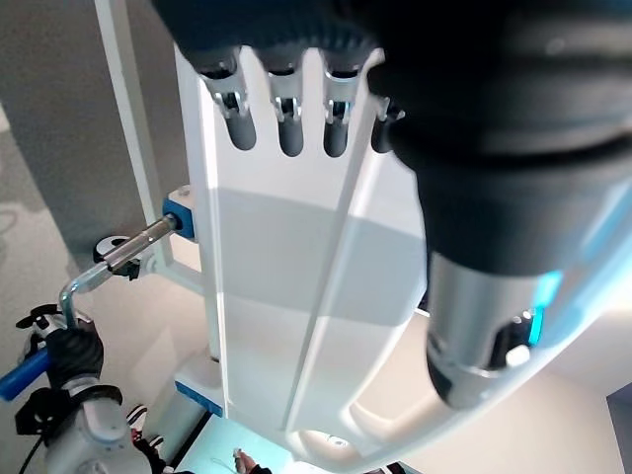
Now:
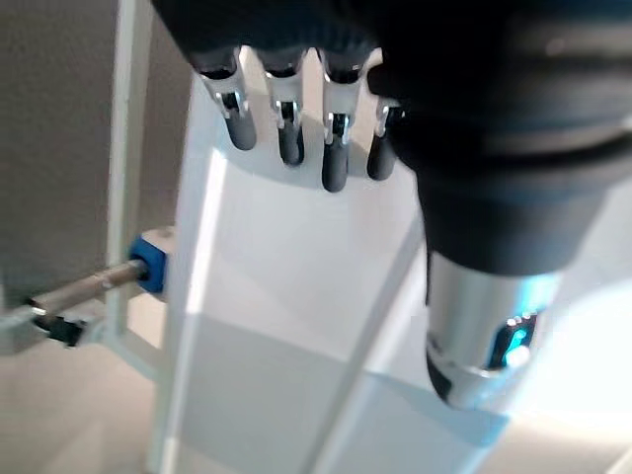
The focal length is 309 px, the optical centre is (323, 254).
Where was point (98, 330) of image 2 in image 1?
[151, 264]
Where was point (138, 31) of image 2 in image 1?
out of view
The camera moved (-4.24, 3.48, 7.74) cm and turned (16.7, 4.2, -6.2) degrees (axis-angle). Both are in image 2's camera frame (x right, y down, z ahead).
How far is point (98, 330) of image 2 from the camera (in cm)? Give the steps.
Match in image 1: (151, 264)
Lens distortion: small
With the camera's turn undone = (151, 264) rotated by (-16.7, -4.2, 6.2) degrees = (106, 338)
Parallax in x = 106 - 98 = 8 px, too small to triangulate
Depth ≈ 53.5 cm
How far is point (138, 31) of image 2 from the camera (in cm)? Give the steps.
Match in image 1: out of view, so can't triangulate
Depth ≈ 37.1 cm
